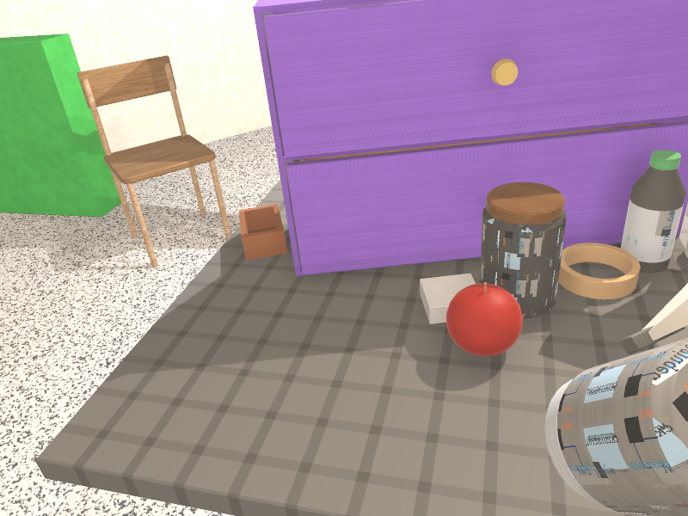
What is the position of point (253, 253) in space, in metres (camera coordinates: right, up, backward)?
(-0.131, 0.007, -0.801)

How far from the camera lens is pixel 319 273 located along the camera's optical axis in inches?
29.15

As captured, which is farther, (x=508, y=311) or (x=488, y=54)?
(x=488, y=54)

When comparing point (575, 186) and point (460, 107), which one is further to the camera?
point (575, 186)

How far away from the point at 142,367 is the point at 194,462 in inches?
6.38

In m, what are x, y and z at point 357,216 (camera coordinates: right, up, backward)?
(0.017, 0.053, -0.700)

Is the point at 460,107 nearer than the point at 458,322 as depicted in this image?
No

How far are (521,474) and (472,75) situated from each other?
413mm

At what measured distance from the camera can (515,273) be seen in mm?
599

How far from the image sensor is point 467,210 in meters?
0.703

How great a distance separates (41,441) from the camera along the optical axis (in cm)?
175.5

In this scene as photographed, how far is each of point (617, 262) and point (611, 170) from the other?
11.5cm

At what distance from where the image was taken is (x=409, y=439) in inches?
19.70

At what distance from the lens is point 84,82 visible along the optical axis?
8.235 ft

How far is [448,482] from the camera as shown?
18.07 inches

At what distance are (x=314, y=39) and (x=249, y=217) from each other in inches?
13.48

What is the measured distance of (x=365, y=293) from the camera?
2.312 ft
